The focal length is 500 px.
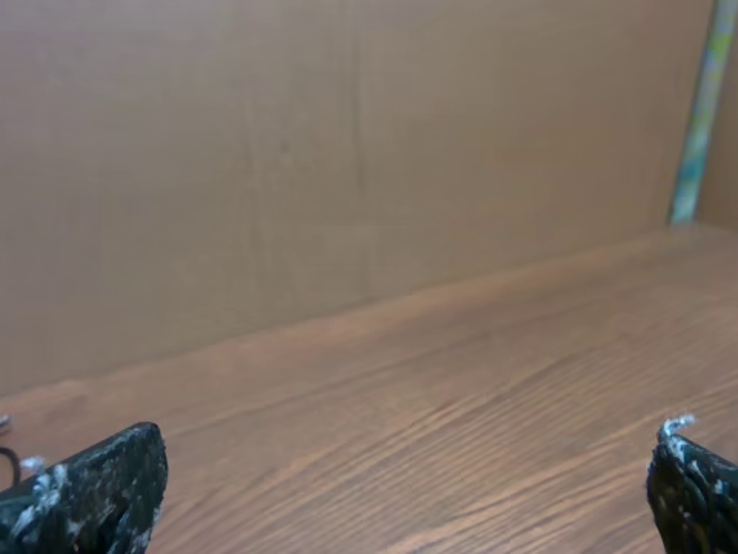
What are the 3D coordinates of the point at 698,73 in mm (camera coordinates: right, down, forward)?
(623, -386, 884)

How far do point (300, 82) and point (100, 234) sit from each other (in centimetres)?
28.3

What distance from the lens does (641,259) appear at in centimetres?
82.1

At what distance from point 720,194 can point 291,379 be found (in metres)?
0.929

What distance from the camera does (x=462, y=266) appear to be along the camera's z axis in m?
0.789

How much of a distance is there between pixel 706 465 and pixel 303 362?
54.5 cm

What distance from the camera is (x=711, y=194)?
3.167 ft

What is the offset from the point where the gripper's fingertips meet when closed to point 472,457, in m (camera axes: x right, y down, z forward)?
(0.084, 0.126, 0.339)

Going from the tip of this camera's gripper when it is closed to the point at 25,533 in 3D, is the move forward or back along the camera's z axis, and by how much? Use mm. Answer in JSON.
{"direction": "back", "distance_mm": 29}

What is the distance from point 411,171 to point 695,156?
2.175 feet

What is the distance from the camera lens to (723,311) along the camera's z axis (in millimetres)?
635

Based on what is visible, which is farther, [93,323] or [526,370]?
[93,323]

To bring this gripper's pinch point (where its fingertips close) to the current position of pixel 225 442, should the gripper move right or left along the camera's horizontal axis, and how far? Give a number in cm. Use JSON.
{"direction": "left", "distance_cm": 14.1}

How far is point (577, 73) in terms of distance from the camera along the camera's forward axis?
0.766m

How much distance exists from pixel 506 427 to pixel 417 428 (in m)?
0.085

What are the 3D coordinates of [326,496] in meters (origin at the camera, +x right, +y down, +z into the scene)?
(-0.034, 0.179, 0.411)

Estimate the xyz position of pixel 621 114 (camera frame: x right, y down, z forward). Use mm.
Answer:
(443, -284, 834)

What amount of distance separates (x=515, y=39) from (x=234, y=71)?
40.0cm

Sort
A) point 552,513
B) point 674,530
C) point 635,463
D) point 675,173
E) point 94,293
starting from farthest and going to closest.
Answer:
point 675,173, point 94,293, point 635,463, point 552,513, point 674,530

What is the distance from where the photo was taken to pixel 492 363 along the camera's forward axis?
565mm

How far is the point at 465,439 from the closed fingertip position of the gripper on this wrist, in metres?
0.389

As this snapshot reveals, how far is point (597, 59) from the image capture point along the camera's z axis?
77.2 centimetres

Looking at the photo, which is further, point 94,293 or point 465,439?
point 94,293

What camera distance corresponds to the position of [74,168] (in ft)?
1.774

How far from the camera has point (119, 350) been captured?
615mm

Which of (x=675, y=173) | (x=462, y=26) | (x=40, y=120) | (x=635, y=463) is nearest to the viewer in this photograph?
(x=635, y=463)

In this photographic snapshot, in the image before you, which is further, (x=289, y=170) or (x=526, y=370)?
(x=289, y=170)
